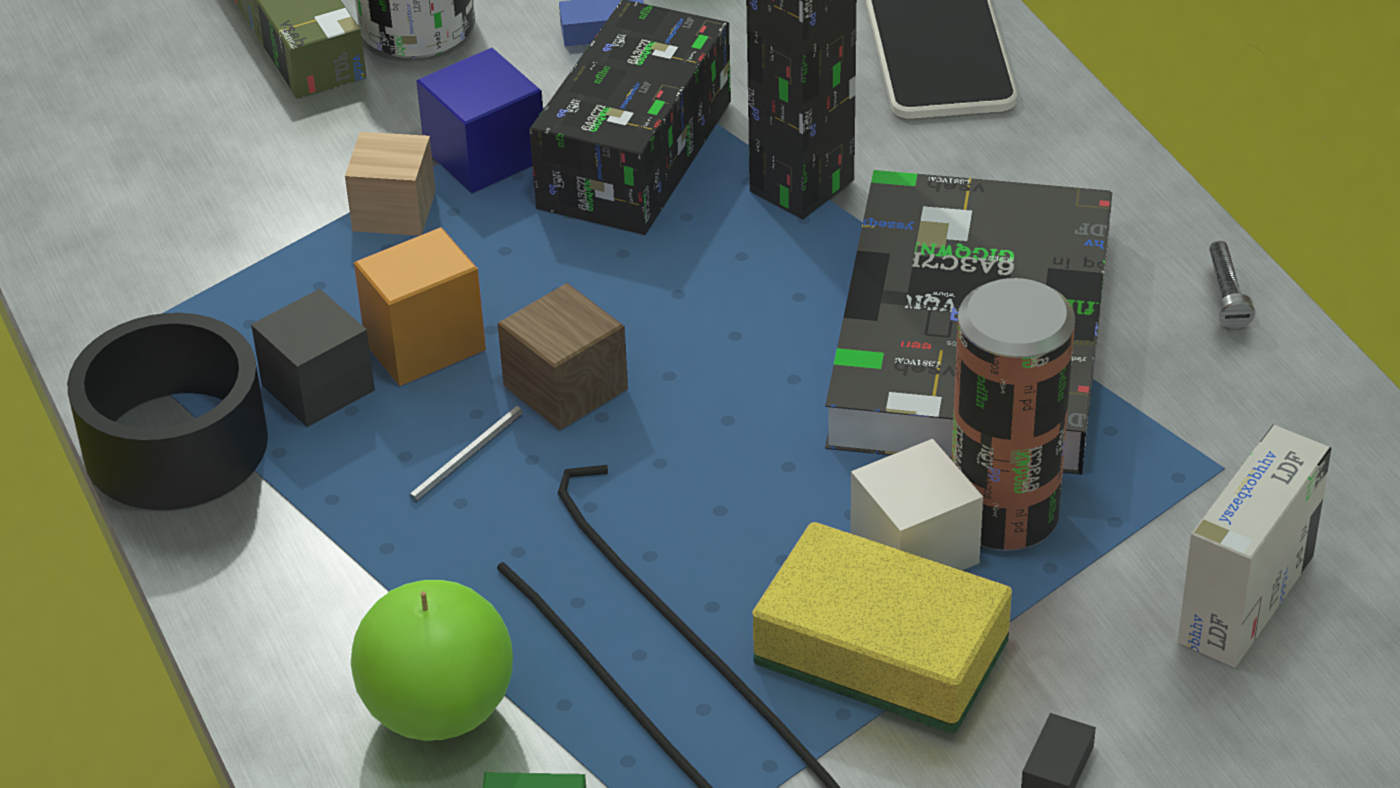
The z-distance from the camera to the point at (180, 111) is 1.69 meters.
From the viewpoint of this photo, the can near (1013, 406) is 1.35 meters away.
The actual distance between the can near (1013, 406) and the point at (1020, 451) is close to 0.03 meters.
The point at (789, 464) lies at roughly 1.46 meters from the camera.
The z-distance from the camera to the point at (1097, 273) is 1.52 meters.
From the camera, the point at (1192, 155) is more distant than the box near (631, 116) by 1.06 meters.
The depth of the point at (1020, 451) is 1.37 meters.
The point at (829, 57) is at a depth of 1.55 meters.
